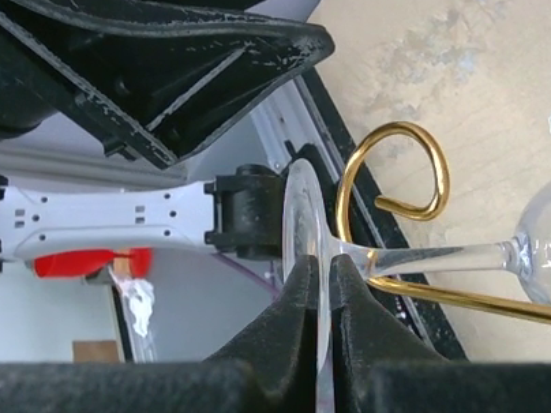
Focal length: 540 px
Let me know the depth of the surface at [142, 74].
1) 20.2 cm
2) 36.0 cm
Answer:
1
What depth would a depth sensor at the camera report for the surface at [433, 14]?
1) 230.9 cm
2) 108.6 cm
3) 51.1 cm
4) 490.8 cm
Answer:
3
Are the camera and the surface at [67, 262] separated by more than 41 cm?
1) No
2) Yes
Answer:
2
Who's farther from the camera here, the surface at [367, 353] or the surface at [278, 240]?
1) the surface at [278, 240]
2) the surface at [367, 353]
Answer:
1
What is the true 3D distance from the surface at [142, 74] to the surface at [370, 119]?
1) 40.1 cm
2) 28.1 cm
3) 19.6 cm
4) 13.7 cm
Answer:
1
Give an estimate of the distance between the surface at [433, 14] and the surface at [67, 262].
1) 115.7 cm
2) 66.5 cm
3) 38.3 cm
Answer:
2
